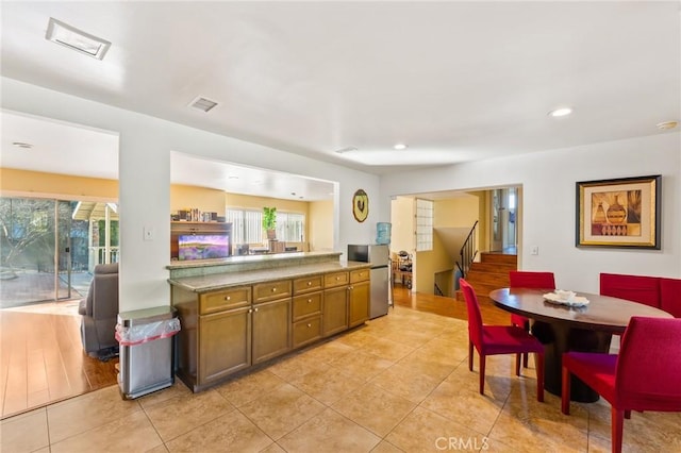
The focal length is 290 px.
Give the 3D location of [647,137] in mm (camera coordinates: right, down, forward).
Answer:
(3449, -998, 3295)

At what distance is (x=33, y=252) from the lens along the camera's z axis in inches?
229

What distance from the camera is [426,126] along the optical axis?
3.02 m

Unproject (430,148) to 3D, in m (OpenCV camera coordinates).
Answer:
(1.16, -1.01, 3.79)

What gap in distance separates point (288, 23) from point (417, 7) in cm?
65

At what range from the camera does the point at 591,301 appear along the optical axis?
8.66ft

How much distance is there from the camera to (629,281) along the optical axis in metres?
3.09

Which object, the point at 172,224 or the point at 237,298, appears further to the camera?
the point at 172,224

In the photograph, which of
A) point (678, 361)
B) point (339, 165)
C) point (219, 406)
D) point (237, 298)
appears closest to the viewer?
point (678, 361)

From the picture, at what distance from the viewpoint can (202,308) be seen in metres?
2.51

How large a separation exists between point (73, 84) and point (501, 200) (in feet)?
31.4

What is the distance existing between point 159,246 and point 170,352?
1000 mm

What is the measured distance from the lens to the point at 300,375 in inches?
111

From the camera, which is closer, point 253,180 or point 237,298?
point 237,298

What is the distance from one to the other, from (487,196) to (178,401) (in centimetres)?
790

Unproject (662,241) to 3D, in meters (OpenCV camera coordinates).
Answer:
(3.52, 0.17, 3.21)

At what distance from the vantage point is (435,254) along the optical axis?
8.17m

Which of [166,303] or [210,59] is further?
[166,303]

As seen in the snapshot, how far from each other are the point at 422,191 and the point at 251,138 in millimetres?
3016

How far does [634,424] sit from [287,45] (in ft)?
11.5

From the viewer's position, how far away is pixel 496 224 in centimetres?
852

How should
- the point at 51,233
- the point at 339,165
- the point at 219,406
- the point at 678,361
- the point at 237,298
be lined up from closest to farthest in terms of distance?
the point at 678,361, the point at 219,406, the point at 237,298, the point at 339,165, the point at 51,233

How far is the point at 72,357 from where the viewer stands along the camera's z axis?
124 inches
